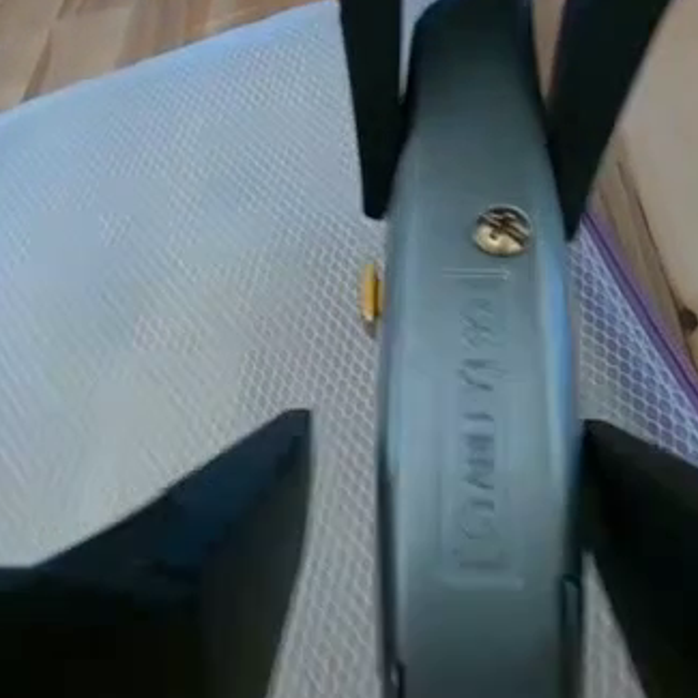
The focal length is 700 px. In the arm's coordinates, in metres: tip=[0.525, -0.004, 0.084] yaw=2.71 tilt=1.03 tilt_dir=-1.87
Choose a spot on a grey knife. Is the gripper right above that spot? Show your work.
Grey knife: at (475, 370)
Going straight down, the gripper lands at: (443, 452)
Gap right in the image: about 0.007 m
Gap up in the image: about 0.002 m
Image right, in the arm's axes = (cos(yaw), sin(yaw)) = (cos(2.71), sin(2.71)) = (-0.908, 0.418)
Image up, in the arm's axes = (-sin(yaw), cos(yaw)) = (-0.418, -0.908)
Move = gap right * image right + gap up * image up = 0.007 * (-0.908, 0.418) + 0.002 * (-0.418, -0.908) = (-0.007, 0.001) m
New position = tip + move = (0.525, -0.004) + (-0.007, 0.001) = (0.518, -0.003) m
Distance to move = sqrt((-0.007)^2 + 0.001^2) = 0.007 m
Lined up (within 0.02 m)? 0.007 < 0.02, so yes
